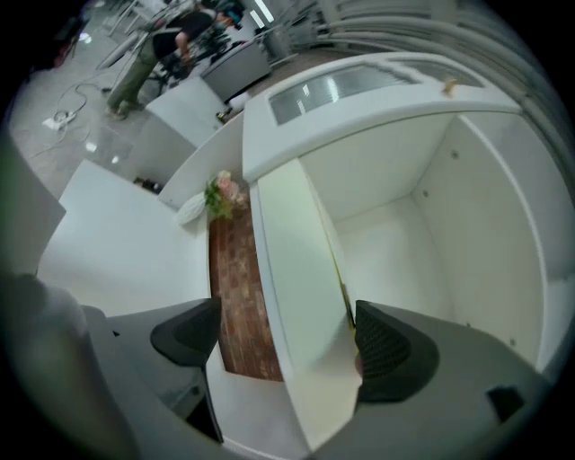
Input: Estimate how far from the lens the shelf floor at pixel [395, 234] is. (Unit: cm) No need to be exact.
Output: Its depth is about 28 cm.
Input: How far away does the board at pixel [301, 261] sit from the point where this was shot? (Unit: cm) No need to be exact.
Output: About 11 cm from the camera.
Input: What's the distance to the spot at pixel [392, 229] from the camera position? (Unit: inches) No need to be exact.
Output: 11 in, roughly.
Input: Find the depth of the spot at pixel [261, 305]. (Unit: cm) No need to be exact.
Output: 44 cm or so.
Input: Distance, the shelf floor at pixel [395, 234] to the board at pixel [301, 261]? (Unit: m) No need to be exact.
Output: Just about 0.30 m.
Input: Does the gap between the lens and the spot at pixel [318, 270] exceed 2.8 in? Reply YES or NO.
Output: YES
